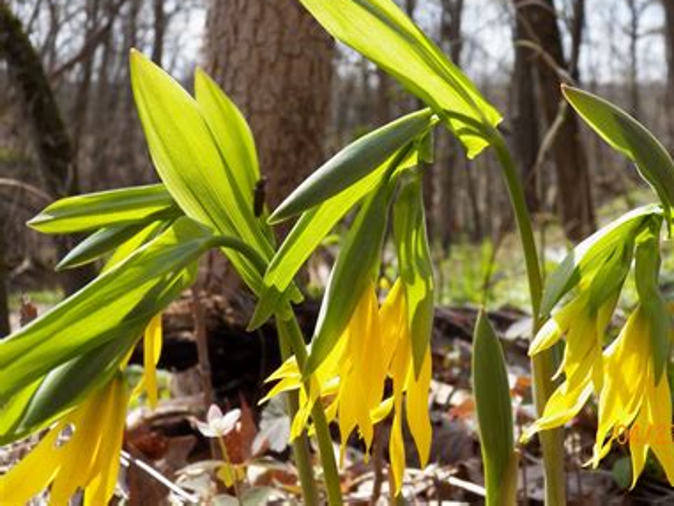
bigger object the yellow petal at [420, 409] | the broad green leaf at [200, 160]: the broad green leaf
estimated width of the yellow petal at [420, 409]: 0.007 metres
the cluster of yellow flowers at [368, 379] width across: 0.056 metres
true width of the broad green leaf at [200, 160]: 0.033 metres
